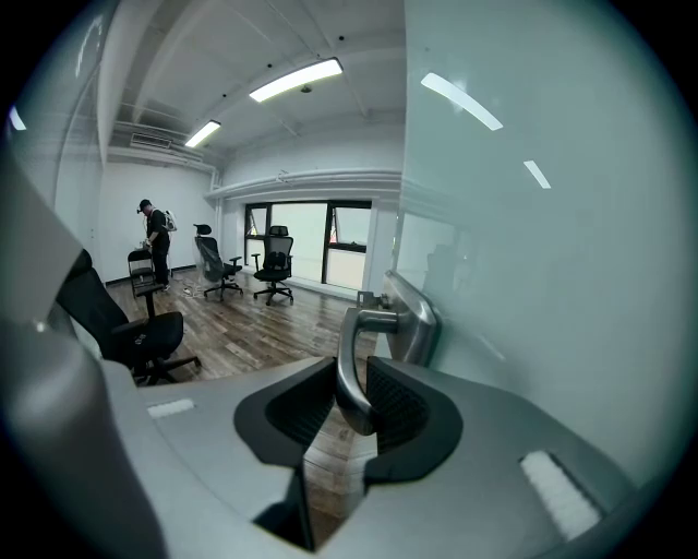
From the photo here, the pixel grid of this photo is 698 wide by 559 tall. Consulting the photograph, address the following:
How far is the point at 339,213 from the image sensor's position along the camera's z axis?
292.7 cm

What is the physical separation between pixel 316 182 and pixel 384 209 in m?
1.24

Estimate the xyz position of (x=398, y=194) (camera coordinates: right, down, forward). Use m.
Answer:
(0.718, -1.232, 2.299)

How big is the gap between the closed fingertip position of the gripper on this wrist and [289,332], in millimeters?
1852

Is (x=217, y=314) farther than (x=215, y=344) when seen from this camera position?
Yes

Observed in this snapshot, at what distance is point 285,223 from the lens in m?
3.41

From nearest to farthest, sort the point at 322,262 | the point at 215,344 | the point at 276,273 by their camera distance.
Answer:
1. the point at 215,344
2. the point at 276,273
3. the point at 322,262

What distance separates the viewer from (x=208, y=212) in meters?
3.46

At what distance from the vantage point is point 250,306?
84.67 inches

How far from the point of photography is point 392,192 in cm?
232.4

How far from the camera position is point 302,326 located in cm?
188.7

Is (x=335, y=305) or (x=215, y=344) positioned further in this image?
(x=335, y=305)

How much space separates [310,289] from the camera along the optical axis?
3147 mm

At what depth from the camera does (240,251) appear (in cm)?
384.1

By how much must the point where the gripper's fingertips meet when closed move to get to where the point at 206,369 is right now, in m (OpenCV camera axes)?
(-1.162, 0.701, 0.876)

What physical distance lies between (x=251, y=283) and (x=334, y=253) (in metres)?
1.78

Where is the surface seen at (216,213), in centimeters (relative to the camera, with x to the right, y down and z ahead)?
(-363.1, -170.5, 359.1)

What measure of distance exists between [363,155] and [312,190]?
42.75 inches

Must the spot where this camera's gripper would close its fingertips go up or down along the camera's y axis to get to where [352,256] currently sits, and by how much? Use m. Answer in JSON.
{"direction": "up", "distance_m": 0.431}

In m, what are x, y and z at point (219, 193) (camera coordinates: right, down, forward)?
(-3.133, -1.977, 3.100)

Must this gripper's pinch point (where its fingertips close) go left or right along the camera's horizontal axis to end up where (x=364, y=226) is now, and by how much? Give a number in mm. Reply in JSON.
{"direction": "right", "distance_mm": 249}

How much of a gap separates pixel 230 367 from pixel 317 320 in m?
1.15

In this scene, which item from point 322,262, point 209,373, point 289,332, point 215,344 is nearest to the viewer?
point 209,373

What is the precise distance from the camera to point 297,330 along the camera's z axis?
5.895 feet

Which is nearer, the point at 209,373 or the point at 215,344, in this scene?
the point at 209,373

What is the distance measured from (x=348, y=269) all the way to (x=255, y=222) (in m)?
2.72

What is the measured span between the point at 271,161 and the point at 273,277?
251.2 cm
